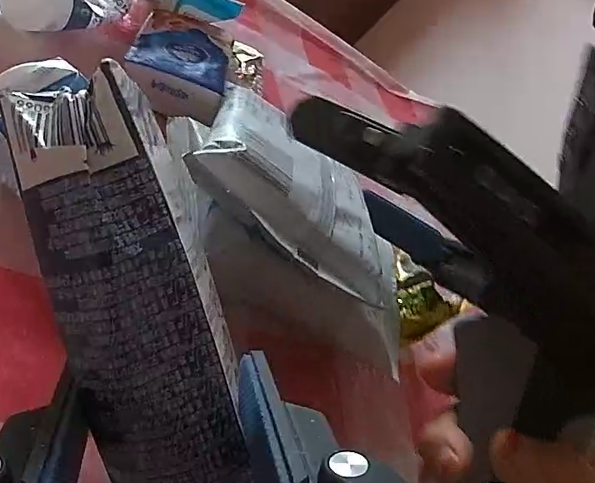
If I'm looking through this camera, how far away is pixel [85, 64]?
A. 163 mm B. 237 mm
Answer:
B. 237 mm
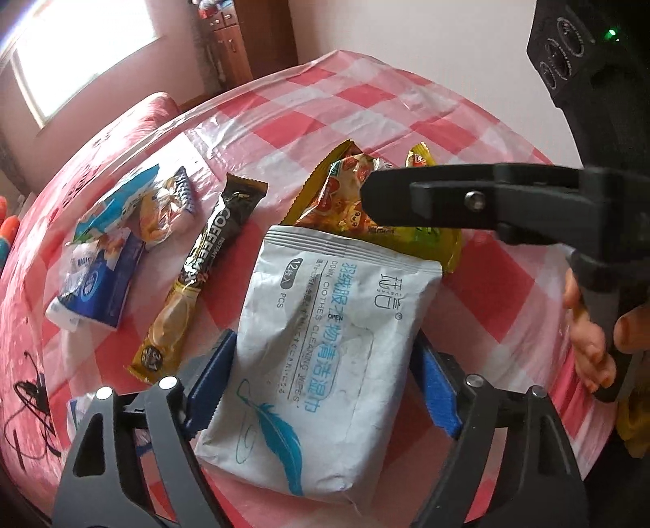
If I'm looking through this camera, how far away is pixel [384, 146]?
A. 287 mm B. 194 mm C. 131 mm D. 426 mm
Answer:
B. 194 mm
